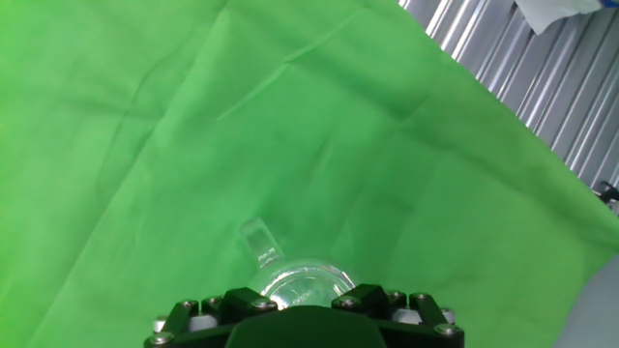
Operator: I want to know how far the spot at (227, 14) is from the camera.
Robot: 0.285 m
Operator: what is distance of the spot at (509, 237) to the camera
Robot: 0.502 m
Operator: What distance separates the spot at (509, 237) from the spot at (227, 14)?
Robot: 0.396 m
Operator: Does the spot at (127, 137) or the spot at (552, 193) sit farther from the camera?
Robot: the spot at (552, 193)
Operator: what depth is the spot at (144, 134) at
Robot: 0.277 m
